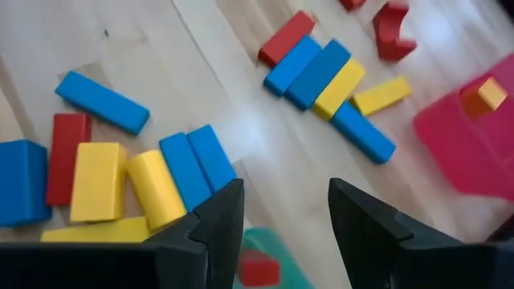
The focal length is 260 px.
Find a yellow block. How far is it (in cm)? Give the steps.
Position in the image: (159, 197)
Endpoints: (137, 195), (173, 181)
Size in the image = √((173 − 137)² + (195 − 181)²) = 39 px
Actual size ≈ 3.0 cm
Depth = focal length × actual size / size in the image = 260 × 3.0 / 39 = 20.0 cm
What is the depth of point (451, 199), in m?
0.297
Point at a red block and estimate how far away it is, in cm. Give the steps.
Position in the image: (72, 124)
Endpoints: (63, 205), (73, 114)
Size in the image = √((73 − 63)² + (205 − 114)²) = 92 px
Actual size ≈ 7.5 cm
Depth = focal length × actual size / size in the image = 260 × 7.5 / 92 = 21.2 cm
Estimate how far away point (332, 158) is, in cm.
27.7
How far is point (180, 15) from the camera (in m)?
0.278
